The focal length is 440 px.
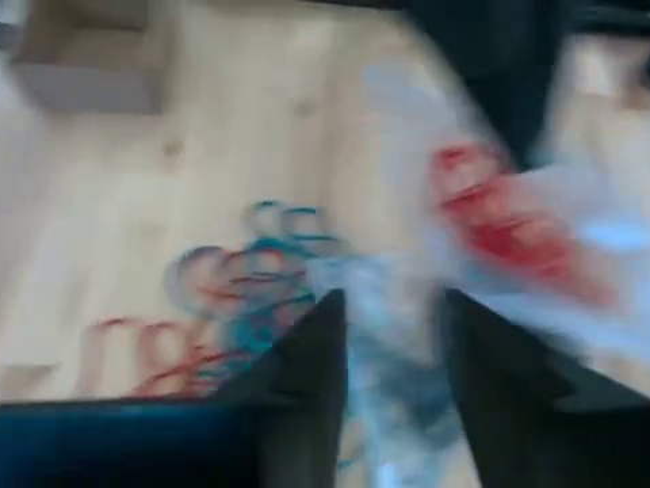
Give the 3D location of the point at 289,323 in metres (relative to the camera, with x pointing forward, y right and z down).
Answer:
(0.306, -0.024, 0.054)

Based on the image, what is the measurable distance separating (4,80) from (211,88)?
0.168 m

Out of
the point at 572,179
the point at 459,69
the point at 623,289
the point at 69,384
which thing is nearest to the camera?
the point at 459,69

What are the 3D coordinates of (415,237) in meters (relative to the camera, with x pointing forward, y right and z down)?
(0.349, 0.073, -0.005)

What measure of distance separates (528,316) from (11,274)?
1.215ft

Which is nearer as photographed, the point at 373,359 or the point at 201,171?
the point at 373,359

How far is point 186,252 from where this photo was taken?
330 mm

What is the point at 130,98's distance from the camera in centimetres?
36.8

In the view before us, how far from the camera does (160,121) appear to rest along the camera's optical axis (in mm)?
382

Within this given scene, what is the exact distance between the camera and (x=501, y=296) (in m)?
0.331

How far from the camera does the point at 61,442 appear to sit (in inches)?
1.47

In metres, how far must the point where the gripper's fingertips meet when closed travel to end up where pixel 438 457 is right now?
0.212

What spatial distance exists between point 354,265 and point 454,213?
0.331 feet

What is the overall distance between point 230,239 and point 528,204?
253mm

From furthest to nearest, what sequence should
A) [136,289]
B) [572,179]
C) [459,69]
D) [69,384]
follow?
[572,179]
[136,289]
[69,384]
[459,69]

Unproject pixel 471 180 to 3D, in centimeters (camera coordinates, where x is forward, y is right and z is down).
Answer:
(37.8, 13.0, -5.6)

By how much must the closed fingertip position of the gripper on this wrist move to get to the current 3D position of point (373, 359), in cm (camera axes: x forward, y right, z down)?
(19.0, 1.4, 6.1)

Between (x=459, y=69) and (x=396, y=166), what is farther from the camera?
(x=396, y=166)

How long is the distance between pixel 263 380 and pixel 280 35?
441 millimetres

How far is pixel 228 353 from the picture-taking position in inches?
11.67

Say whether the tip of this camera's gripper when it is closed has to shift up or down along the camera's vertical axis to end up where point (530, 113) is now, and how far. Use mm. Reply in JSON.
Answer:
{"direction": "up", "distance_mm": 59}

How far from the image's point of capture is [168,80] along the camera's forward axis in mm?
393

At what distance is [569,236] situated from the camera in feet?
1.182

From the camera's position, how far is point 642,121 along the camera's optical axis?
42.9 cm

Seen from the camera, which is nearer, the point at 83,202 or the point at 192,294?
the point at 192,294

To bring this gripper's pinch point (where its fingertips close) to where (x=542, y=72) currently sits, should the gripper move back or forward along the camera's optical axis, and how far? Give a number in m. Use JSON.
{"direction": "forward", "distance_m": 0.021}

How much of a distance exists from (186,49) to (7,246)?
0.749ft
